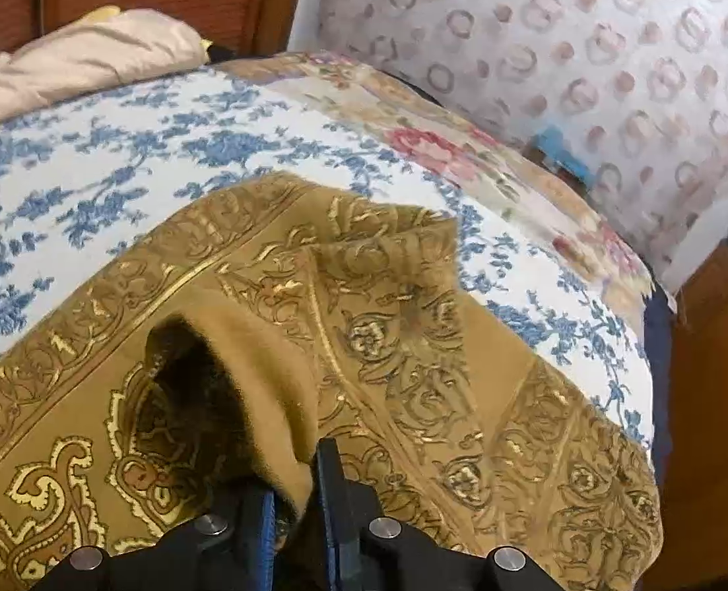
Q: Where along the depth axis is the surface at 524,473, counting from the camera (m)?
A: 0.159 metres
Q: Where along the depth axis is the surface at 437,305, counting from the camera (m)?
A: 0.181 metres
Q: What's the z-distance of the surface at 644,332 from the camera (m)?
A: 0.883 metres
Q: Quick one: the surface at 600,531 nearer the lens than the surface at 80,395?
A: no
